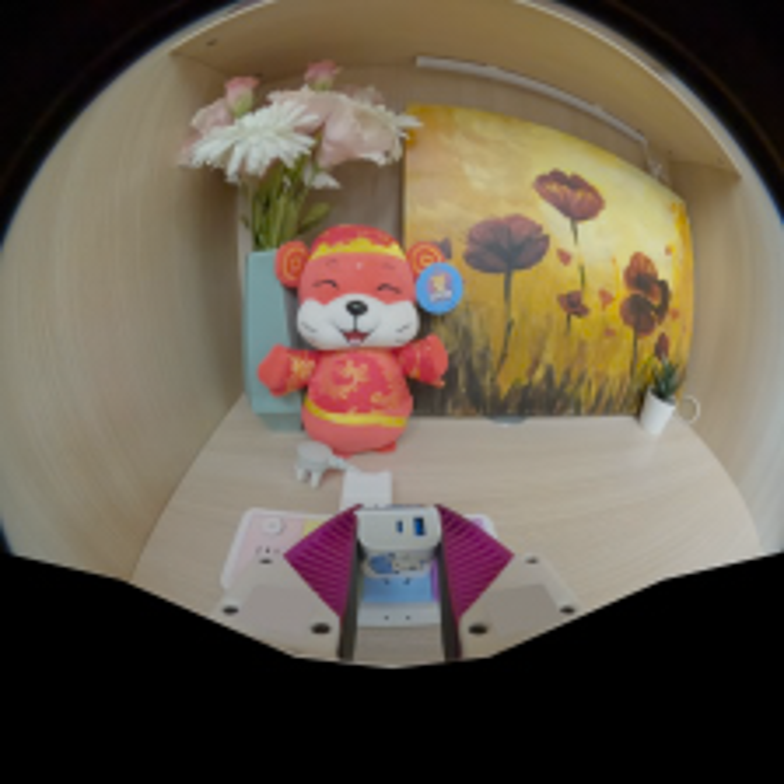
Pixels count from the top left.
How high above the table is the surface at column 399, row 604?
0.038 m
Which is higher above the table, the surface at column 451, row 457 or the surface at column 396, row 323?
The surface at column 396, row 323
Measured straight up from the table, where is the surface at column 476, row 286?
0.160 m
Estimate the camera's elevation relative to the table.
0.217 m
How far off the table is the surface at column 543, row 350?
0.092 m
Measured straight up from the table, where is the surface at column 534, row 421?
0.000 m
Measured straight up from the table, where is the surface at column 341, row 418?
0.058 m
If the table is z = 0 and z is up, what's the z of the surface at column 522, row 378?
0.058 m
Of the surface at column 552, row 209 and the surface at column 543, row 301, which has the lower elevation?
The surface at column 543, row 301
